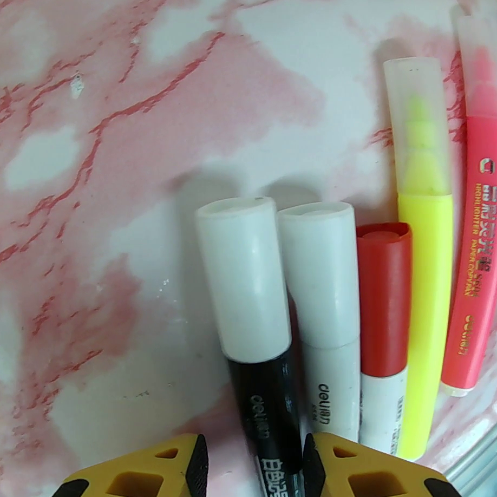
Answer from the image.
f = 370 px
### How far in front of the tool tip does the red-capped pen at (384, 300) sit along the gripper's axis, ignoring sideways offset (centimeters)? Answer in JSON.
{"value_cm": 1}

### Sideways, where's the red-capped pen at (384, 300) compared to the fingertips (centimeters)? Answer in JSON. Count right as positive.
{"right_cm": 4}

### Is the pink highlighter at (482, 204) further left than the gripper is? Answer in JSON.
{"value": false}

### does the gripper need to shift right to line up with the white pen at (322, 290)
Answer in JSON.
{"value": true}

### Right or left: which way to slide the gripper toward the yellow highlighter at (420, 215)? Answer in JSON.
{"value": "right"}

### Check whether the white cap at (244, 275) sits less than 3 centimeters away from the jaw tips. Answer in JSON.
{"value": false}

